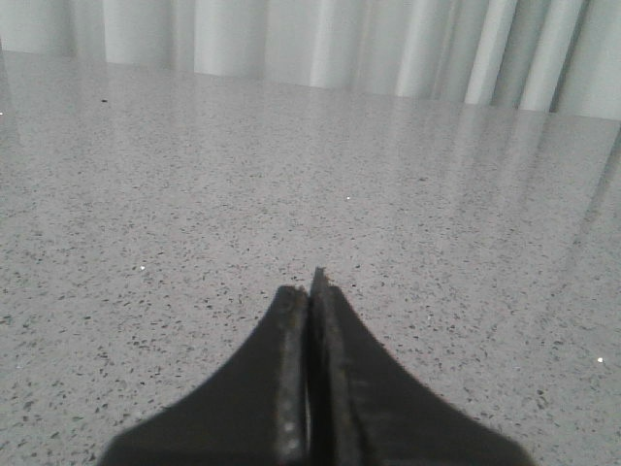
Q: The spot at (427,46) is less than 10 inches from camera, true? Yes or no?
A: no
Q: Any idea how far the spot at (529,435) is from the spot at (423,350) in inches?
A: Around 2.1 inches.
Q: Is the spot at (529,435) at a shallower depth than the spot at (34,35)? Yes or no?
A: yes
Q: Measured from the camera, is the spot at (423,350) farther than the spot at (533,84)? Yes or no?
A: no
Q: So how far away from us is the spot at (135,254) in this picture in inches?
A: Its depth is about 10.4 inches.
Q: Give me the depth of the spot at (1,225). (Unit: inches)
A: About 10.9 inches.
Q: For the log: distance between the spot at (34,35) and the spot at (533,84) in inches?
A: The distance is about 29.4 inches.
